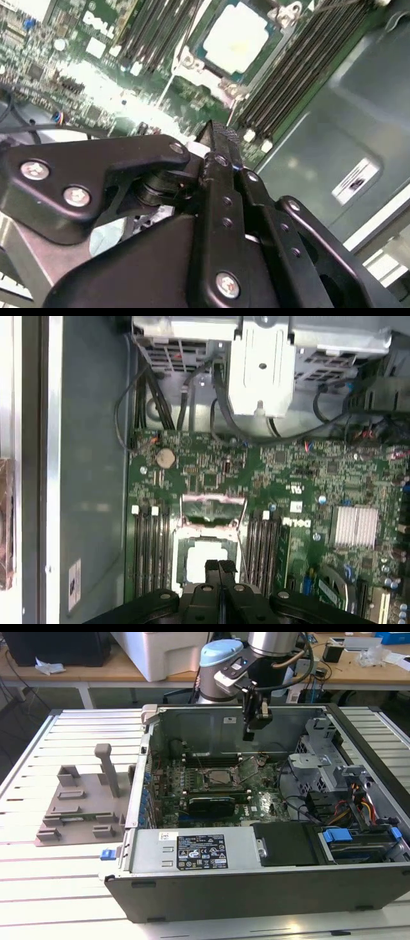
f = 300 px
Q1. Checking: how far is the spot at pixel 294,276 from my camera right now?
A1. It's roughly 7.8 centimeters from the lens.

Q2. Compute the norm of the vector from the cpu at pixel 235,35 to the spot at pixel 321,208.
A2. It's about 15.1 centimeters.

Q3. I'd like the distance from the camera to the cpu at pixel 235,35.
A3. Around 24.4 centimeters.

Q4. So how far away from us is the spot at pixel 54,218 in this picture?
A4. That's 6.6 centimeters.

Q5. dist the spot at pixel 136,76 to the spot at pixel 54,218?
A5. I get 21.5 centimeters.

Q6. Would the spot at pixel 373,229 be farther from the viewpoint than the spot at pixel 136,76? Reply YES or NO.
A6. NO

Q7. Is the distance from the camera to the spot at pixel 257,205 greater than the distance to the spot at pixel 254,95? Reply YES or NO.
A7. NO

